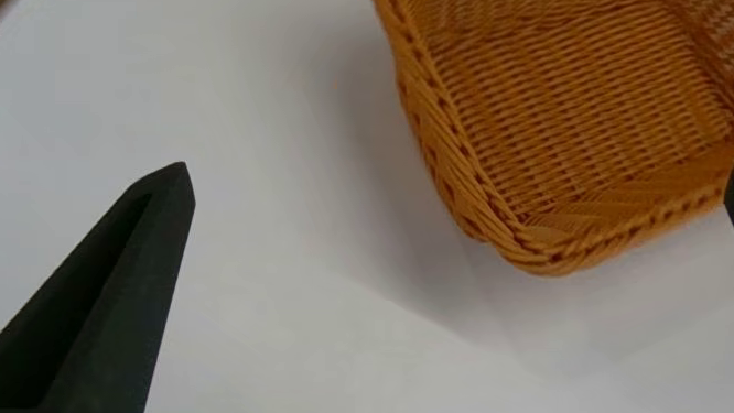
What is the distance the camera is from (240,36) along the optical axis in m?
0.431

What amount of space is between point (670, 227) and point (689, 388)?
0.134 meters

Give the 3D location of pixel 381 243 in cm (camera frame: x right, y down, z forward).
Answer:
(0.9, 2.2, 41.0)

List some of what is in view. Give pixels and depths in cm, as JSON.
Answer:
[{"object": "white table", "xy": [254, 335], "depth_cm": 37.6}]

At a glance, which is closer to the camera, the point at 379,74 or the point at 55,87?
the point at 55,87

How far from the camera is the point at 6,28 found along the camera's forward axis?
0.397 meters

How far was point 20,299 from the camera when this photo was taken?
1.163 feet

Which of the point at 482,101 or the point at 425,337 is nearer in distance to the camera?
the point at 425,337

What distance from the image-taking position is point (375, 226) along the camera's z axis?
1.356 feet

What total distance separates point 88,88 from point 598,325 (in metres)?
0.325

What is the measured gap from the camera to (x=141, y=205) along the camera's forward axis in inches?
4.31

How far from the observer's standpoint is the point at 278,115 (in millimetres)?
421

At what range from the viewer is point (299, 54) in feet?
1.433

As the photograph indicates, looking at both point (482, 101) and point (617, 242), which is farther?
point (482, 101)

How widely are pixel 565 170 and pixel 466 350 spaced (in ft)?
0.451

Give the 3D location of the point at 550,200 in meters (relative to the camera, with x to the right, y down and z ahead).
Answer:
(0.116, -0.004, 0.443)

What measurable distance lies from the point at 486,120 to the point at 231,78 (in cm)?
15.9

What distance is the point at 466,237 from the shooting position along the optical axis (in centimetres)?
42.5
